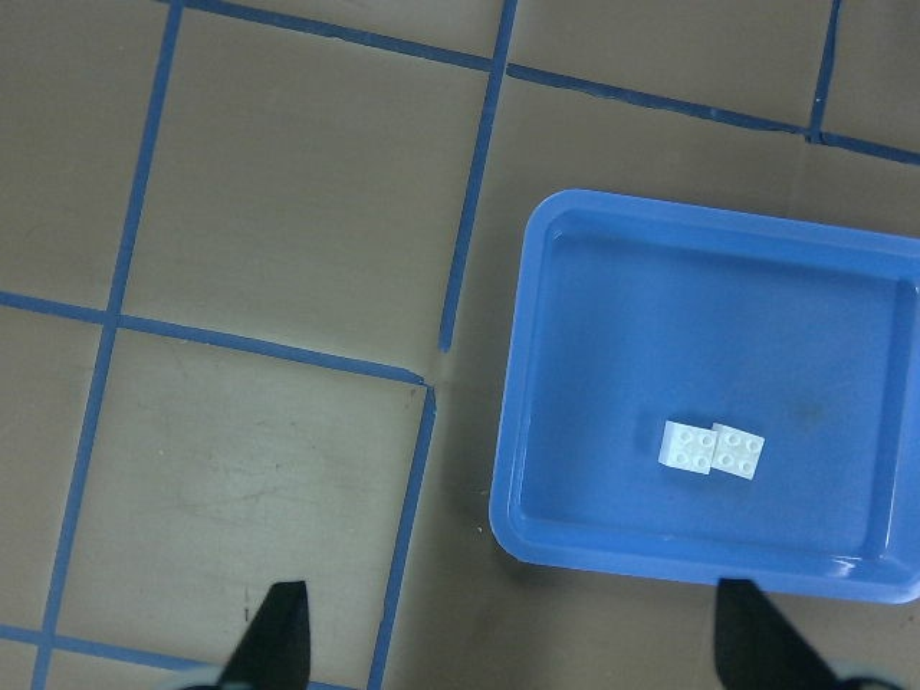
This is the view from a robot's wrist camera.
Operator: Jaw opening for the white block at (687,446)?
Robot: Something like 3.6cm.
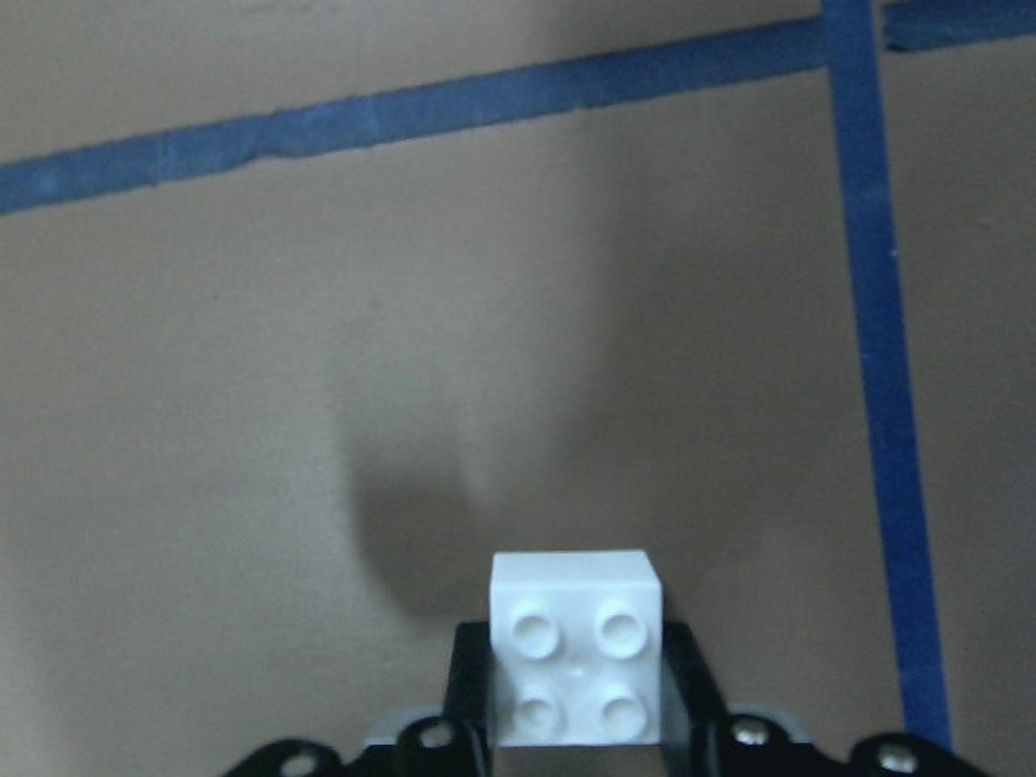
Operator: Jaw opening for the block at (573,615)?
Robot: Something like 3.2cm.
